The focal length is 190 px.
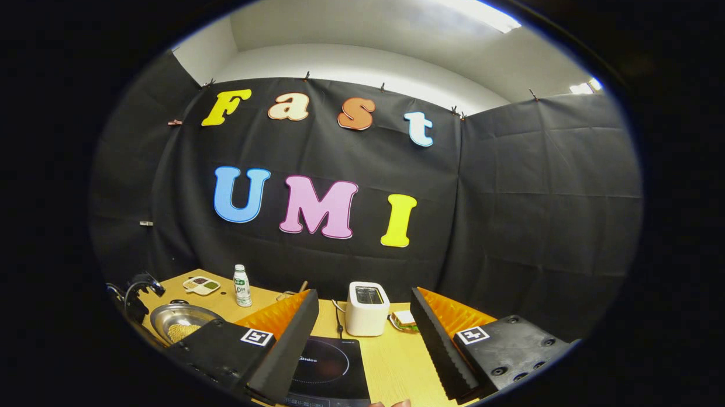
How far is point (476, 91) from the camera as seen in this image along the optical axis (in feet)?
5.40

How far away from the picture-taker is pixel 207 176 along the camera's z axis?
0.77 m

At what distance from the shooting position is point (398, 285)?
0.97 metres

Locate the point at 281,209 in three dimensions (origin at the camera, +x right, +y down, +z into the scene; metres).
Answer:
(-0.421, 0.036, 0.913)

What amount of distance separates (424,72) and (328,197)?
1883 millimetres

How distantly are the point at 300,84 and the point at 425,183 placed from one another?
44.03 inches

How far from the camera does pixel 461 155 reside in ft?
3.77

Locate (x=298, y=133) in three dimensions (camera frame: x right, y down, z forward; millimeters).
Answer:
(-368, -460, 970)

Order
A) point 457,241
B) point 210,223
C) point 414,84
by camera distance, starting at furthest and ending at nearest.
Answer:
point 414,84 → point 457,241 → point 210,223

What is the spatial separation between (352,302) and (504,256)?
2.535 feet

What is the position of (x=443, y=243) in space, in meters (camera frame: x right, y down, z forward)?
(0.491, 0.271, 1.041)

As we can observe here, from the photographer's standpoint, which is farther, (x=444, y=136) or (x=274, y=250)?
(x=444, y=136)

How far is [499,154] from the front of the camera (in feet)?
2.90

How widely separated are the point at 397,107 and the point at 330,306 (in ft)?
4.53

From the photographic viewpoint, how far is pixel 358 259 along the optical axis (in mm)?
952

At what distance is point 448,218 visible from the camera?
1.06m

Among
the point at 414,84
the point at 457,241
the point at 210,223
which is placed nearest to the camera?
the point at 210,223

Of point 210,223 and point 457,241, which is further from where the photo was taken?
point 457,241

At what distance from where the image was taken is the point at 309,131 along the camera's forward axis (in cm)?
98.0

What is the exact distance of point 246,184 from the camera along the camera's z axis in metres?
0.87

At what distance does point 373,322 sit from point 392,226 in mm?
605

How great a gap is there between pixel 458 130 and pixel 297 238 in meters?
1.36

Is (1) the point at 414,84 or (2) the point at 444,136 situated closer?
(2) the point at 444,136
